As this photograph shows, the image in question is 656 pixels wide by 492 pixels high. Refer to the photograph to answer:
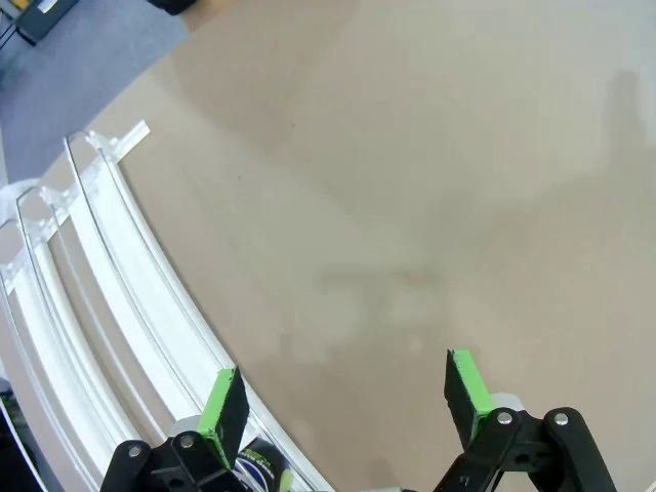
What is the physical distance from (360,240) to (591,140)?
0.20 meters

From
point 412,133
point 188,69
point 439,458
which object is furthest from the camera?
point 188,69

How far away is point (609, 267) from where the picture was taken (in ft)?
0.73

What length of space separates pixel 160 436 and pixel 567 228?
0.35 meters

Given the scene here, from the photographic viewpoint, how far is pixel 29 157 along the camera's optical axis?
3.382 feet

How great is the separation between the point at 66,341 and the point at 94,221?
0.368ft

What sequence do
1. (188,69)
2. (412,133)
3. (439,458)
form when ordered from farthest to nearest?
(188,69) → (412,133) → (439,458)

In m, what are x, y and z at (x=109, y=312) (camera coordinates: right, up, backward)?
(-0.188, -0.039, -0.268)

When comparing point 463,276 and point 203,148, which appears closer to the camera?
point 463,276

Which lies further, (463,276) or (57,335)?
(57,335)

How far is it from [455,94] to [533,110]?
0.06 meters

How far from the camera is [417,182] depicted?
0.25 meters

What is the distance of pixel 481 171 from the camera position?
24.4 cm

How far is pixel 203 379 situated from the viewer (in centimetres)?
24.7

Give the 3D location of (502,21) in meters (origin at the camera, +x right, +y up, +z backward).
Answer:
(0.148, 0.216, -0.255)

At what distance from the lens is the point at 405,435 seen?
0.23 m

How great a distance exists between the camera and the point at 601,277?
22.3cm

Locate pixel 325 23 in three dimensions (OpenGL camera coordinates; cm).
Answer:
(-0.9, 21.0, -27.5)

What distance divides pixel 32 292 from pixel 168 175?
194 millimetres

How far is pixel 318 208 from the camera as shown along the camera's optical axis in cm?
25.6

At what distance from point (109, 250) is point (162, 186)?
0.07m

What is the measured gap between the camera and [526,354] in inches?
8.89

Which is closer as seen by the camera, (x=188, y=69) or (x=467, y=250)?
(x=467, y=250)
